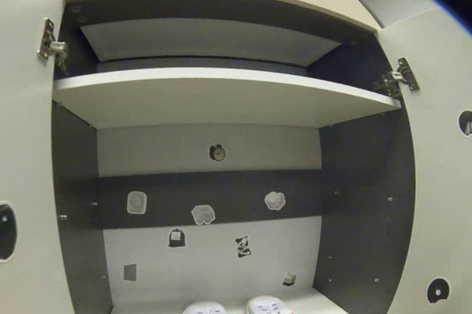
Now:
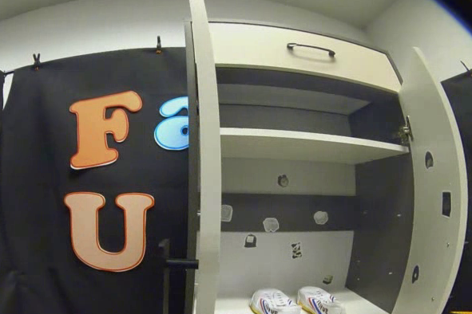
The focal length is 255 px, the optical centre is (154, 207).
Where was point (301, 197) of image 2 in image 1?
[245, 174]
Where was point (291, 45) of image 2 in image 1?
out of view
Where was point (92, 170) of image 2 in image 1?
out of view
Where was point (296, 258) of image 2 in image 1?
[243, 257]
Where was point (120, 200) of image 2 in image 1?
hidden
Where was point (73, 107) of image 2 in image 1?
out of view
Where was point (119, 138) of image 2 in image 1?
hidden
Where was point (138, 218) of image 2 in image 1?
hidden
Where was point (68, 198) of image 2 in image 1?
out of view
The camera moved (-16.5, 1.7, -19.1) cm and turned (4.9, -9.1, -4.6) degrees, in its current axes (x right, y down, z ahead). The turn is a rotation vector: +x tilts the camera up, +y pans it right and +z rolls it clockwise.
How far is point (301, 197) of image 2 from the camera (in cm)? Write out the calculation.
In image 1: (245, 174)
Lens distortion: too large to triangulate
Estimated depth ≈ 69.9 cm
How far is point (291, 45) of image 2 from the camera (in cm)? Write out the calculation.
In image 1: out of view, so can't triangulate
Estimated depth ≈ 40.2 cm
